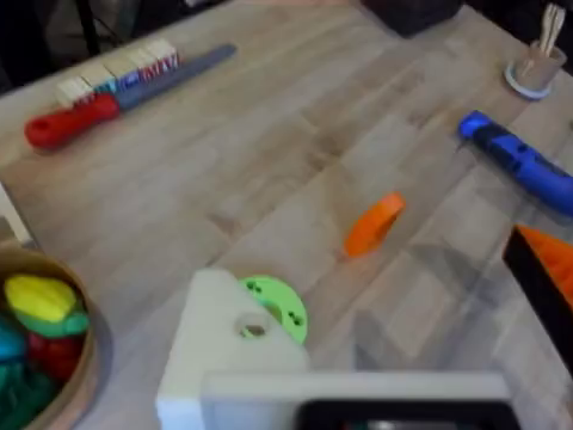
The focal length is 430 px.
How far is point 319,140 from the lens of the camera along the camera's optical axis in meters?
0.580

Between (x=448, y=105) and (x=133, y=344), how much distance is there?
55.5 cm

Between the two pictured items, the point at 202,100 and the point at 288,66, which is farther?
the point at 288,66

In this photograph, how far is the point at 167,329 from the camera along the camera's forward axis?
1.364 feet

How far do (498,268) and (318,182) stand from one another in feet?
0.804

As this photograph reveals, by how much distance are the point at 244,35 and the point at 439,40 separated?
352mm

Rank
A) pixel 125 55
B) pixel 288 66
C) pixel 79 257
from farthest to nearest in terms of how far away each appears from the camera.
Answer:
pixel 288 66
pixel 125 55
pixel 79 257

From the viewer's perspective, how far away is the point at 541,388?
444mm

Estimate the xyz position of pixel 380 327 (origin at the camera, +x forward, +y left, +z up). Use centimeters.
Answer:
(45.2, -9.9, -11.9)

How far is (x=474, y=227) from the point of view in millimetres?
548

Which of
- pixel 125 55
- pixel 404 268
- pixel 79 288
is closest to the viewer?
pixel 79 288

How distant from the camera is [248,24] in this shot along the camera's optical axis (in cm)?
68.0

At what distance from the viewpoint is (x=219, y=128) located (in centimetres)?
56.0

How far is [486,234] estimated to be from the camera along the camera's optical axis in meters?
0.545

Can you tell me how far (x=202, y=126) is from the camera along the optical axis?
556mm

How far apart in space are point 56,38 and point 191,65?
57.04 inches

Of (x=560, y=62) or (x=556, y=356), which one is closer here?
(x=556, y=356)

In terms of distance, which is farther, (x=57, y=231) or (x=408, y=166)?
(x=408, y=166)

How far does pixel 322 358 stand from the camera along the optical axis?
423mm

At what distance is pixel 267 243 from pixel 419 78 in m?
0.402

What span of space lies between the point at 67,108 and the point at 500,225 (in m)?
0.545

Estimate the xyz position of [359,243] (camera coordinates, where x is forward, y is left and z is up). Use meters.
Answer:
(0.469, -0.080, -0.031)

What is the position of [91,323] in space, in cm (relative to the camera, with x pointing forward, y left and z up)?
(31.4, 13.8, -7.7)
